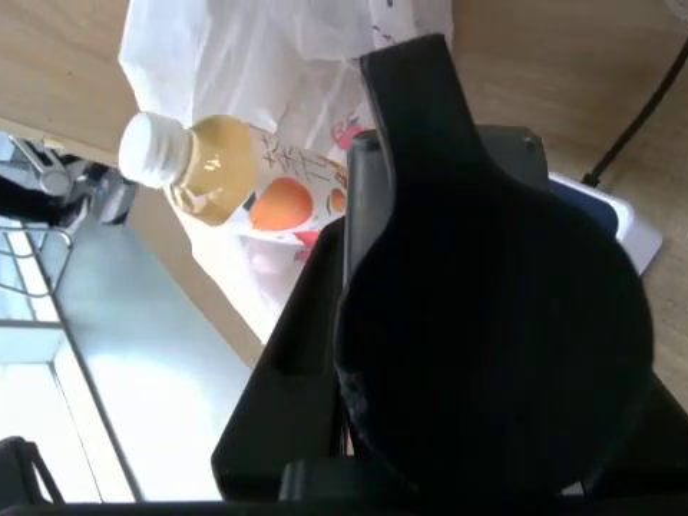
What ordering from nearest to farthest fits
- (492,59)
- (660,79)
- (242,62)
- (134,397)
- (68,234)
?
1. (660,79)
2. (492,59)
3. (242,62)
4. (134,397)
5. (68,234)

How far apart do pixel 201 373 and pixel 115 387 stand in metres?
0.678

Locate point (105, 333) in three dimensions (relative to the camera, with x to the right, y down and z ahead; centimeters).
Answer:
(-118.6, 37.6, 244.3)

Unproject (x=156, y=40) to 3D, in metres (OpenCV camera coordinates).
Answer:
(-0.137, -0.161, 0.356)

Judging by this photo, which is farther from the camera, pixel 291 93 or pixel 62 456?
pixel 62 456

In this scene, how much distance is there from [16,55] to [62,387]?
2.396 meters

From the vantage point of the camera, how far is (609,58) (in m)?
0.272

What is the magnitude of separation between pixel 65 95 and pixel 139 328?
1775 millimetres

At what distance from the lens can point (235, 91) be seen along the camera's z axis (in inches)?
16.52

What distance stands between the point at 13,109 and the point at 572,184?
0.667 m

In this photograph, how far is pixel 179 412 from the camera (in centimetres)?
188.5

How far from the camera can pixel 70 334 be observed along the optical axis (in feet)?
8.932

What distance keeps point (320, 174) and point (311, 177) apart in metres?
0.010

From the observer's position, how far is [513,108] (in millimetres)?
311

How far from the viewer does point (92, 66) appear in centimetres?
62.6

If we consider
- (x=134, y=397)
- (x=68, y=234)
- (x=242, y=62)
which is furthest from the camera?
(x=68, y=234)

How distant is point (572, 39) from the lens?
0.954 feet

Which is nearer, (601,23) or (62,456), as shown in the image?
(601,23)

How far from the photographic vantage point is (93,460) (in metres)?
2.158

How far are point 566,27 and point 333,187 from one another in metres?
0.189

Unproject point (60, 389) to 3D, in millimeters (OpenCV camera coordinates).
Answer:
(-1455, 679, 2541)

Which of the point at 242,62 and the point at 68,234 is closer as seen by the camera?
the point at 242,62

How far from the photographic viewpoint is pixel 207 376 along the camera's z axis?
5.958 ft
